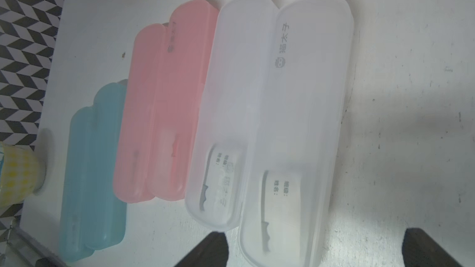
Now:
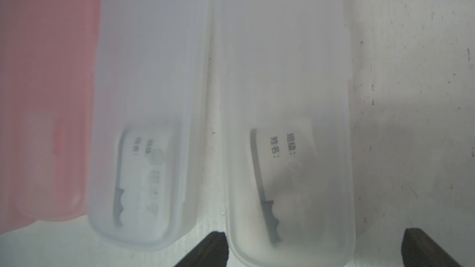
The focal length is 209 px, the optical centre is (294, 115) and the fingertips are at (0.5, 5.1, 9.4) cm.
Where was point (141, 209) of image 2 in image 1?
[216, 201]
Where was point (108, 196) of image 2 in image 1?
[198, 189]
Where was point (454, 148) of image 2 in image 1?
[444, 192]
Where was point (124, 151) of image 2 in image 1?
[211, 160]
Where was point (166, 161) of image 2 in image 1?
[234, 171]
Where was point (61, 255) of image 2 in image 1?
[164, 223]
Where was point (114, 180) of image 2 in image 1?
[203, 179]
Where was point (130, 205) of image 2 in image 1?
[210, 197]
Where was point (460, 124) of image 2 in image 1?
[449, 173]
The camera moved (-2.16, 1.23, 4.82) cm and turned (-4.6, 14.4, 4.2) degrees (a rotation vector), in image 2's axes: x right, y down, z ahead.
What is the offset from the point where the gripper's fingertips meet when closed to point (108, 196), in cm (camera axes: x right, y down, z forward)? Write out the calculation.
In image 1: (198, 189)
Lens distortion: small, but non-square pixels can throw off triangulation
Depth: about 13.7 cm
Right of the camera: about -12.3 cm
Down from the camera: about 5.0 cm
Offset = (right, down, depth) - fingertips = (-12.3, 5.0, 13.7) - (0.5, 5.1, 9.4) = (-12.8, -0.1, 4.3) cm
Would the fingertips close on that exact spot? no
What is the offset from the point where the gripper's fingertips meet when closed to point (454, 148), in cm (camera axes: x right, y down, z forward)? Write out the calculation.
In image 1: (444, 192)
Lens distortion: small
Without the rotation = (444, 192) rotated by (4.6, -14.4, -4.2) degrees = (377, 157)
Disparity in x = 377 - 454 = -77 px
Pixels from centre = 377 - 294 = 83 px
Depth = (focal length * move right - pixels from centre * move ahead) / disparity = (209 * (-2.16) - 83 * 4.82) / (-77) = (-451.44 - 400.06) / (-77) = -851.5 / (-77) = 11.1 cm
Right of the camera: about 8.5 cm
Down from the camera: about 1.6 cm
Offset = (right, down, depth) - fingertips = (8.5, 1.6, 11.1) - (0.5, 5.1, 9.4) = (8.0, -3.5, 1.7) cm
Would the fingertips close on that exact spot? no
